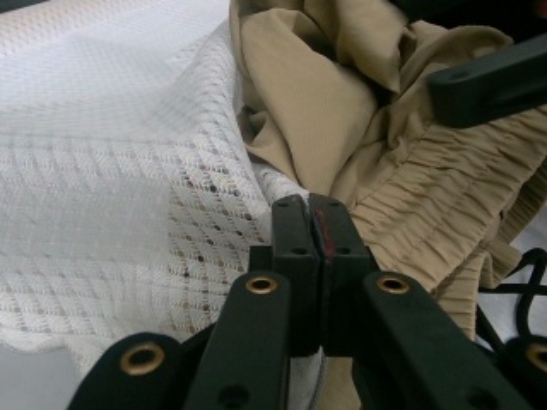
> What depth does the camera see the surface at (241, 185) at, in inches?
4.8 in
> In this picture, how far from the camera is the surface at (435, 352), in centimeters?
5.6 cm
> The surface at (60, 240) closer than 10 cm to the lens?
Nope
